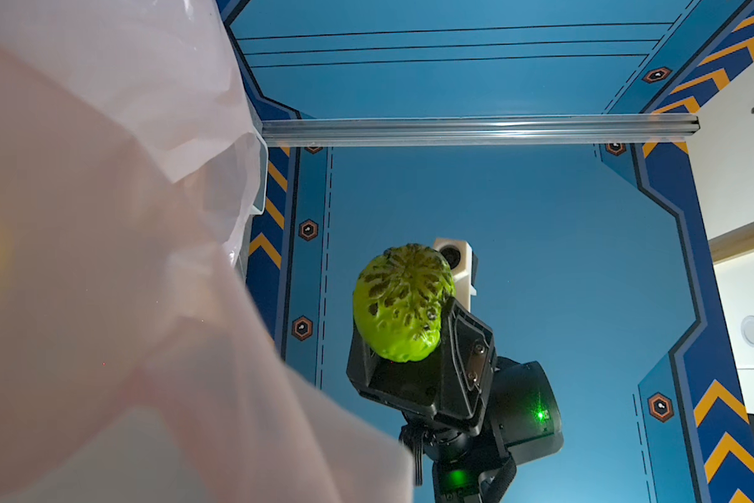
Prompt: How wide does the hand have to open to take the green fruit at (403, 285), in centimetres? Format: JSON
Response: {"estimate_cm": 6}

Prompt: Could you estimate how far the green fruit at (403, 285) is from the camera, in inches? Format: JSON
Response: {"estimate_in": 10}

